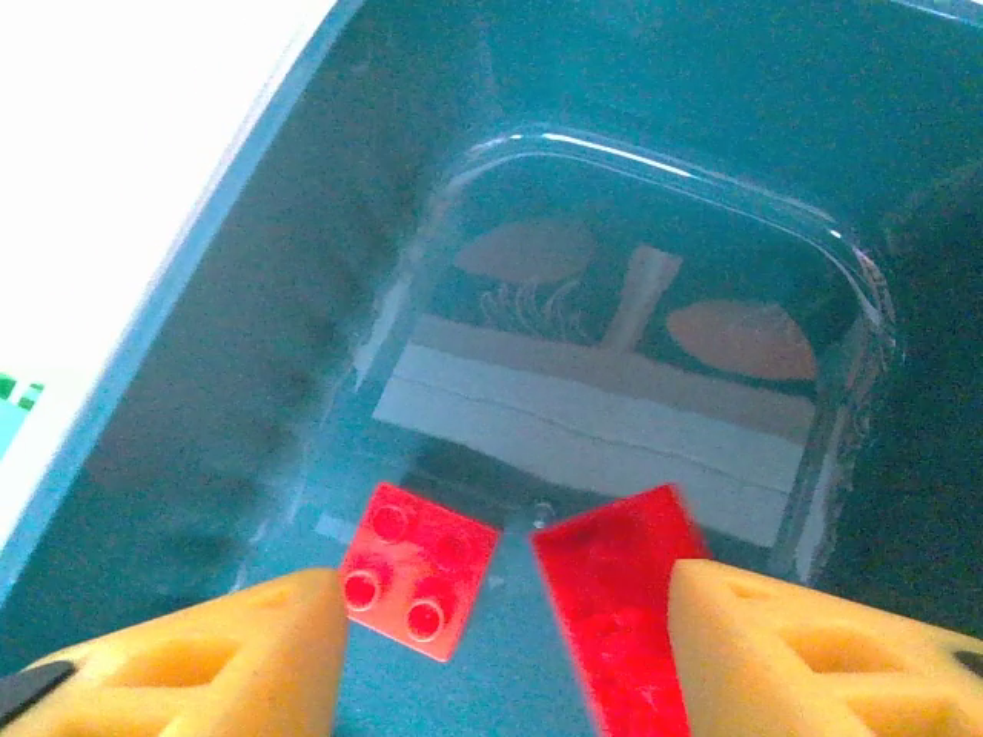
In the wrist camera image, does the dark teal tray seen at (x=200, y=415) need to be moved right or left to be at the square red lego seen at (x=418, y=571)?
right

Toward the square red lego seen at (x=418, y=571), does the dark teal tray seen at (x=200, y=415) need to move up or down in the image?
down

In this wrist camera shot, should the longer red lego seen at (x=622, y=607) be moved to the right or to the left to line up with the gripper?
left

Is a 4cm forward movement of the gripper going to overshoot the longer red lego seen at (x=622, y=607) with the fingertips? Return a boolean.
true

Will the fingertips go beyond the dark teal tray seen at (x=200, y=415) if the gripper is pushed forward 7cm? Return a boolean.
true

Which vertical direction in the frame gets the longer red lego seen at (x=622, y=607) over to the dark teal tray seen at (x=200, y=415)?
up

